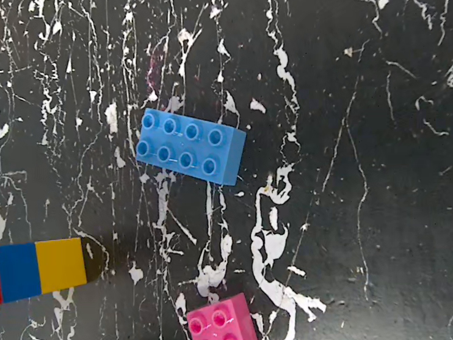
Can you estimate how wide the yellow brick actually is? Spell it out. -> thirty-one millimetres
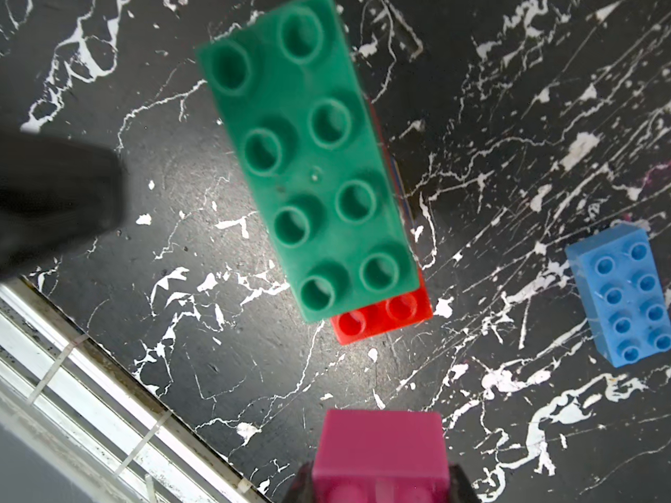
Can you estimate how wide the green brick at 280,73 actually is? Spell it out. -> thirty-one millimetres
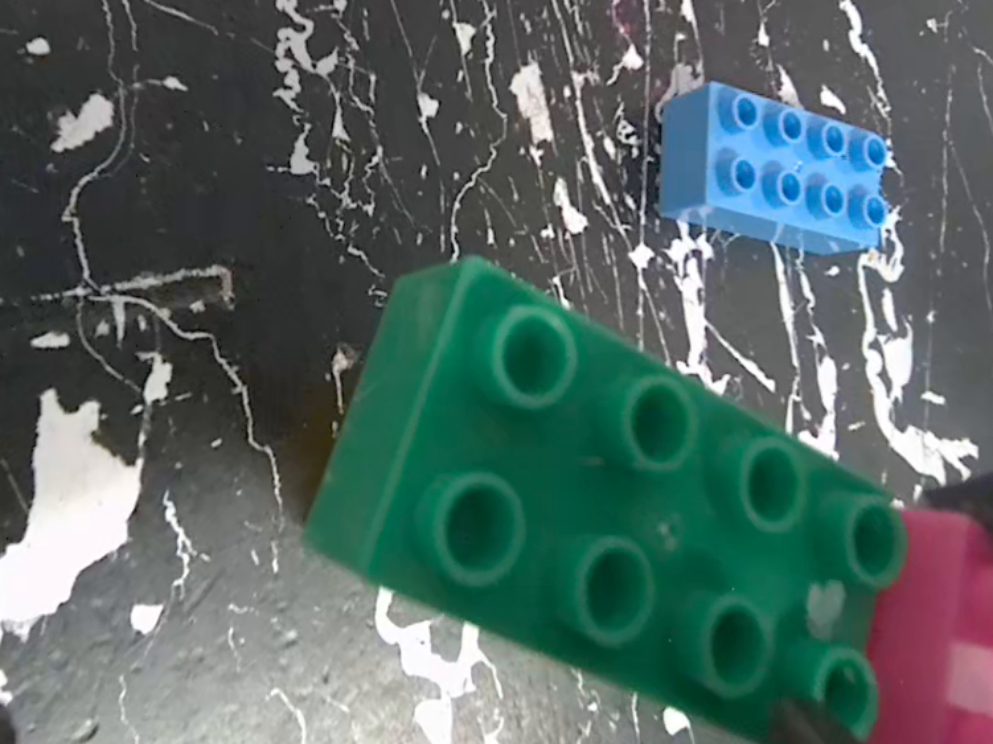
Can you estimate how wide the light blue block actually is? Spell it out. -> thirty-six millimetres
